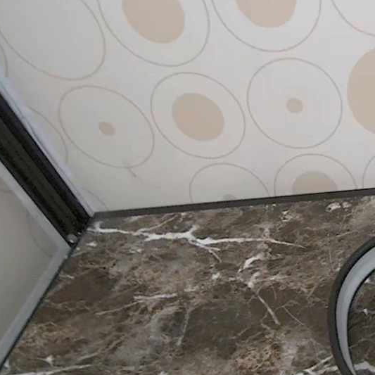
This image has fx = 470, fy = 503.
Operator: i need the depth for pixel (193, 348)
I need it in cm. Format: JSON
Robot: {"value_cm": 45.9}
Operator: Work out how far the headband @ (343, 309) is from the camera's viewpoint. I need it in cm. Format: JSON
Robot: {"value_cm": 39.2}
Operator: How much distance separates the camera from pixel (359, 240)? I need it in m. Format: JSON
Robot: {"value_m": 0.462}
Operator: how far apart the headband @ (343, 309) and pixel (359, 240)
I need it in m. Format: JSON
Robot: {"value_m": 0.094}
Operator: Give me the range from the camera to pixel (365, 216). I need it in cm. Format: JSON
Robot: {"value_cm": 48.2}
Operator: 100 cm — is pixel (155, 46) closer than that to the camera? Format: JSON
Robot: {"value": true}
